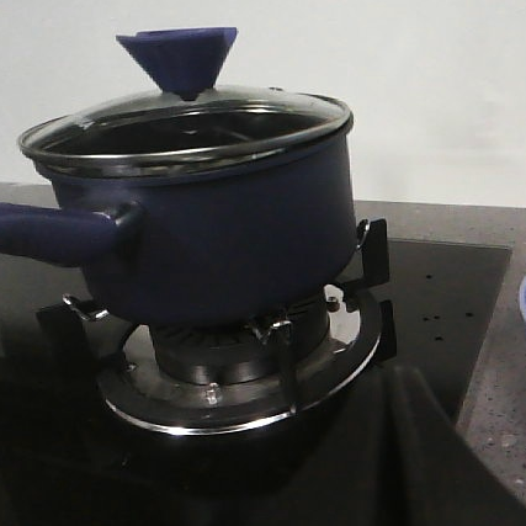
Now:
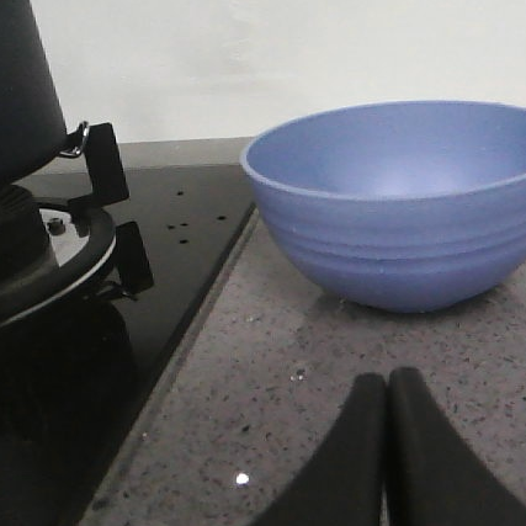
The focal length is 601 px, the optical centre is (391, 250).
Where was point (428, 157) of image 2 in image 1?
out of view
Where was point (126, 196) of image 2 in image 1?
[387, 280]
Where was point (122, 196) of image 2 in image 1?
[384, 280]
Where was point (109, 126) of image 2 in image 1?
[384, 223]
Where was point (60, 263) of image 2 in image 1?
[341, 347]
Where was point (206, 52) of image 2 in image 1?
[455, 129]
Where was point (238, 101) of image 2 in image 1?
[477, 174]
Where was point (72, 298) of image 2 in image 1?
[352, 388]
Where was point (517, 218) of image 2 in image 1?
out of view
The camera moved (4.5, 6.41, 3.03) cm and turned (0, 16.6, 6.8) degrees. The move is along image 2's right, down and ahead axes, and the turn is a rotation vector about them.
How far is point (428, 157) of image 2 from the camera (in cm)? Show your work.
Same point in image 1: out of view, so can't triangulate
Depth ≈ 34.5 cm
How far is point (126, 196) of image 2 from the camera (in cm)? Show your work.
Same point in image 1: (387, 280)
Lens distortion: small
Corrected for the turn = (387, 280) rotated by (0, -16.6, -6.8) degrees = (212, 292)
Parallax in y = 292 - 196 = 96 px
Pixels from centre = 292 - 250 = 42 px
Depth = (focal length · move down - pixels from centre · move ahead) / parallax = (601 · 6.41 - 42 · 3.03) / 96 = (3852.41 - 127.26) / 96 = 3725.15 / 96 = 38.8 cm
